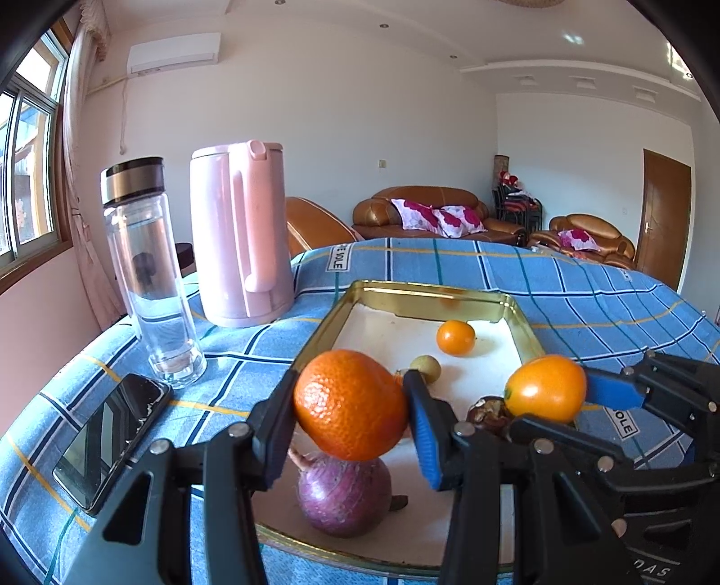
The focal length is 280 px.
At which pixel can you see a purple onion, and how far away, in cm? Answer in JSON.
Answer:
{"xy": [344, 492], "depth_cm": 10.1}

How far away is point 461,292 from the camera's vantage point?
0.306 m

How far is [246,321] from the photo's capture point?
33.2 cm

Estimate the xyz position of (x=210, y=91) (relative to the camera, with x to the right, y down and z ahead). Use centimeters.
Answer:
(-117.0, -179.2, 151.9)

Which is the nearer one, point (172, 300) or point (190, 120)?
point (172, 300)

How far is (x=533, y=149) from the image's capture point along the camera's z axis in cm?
307.8

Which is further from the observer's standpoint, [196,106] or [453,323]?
[196,106]

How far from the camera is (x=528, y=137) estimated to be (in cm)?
304.9

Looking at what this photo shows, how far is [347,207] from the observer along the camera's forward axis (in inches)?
104.95

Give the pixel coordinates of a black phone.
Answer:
(112, 439)

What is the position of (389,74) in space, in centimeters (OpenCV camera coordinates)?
(42.8, -262.9, 224.8)

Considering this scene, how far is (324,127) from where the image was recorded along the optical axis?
220.0cm

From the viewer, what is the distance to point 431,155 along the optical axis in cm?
295.7

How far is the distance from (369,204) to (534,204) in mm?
2657

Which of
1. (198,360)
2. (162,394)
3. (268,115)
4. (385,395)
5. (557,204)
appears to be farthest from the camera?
(557,204)

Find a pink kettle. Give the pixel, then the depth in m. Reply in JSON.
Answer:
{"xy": [240, 234], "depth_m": 0.267}

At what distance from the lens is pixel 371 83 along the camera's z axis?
2.204m

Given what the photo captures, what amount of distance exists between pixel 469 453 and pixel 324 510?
0.074m

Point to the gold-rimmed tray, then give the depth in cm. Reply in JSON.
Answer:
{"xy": [424, 290], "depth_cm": 31.9}

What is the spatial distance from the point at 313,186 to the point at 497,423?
2593mm

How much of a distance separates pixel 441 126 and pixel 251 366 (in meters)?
3.771

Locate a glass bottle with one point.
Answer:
(149, 274)

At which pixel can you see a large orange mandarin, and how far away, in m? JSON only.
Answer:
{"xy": [346, 419], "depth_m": 0.086}
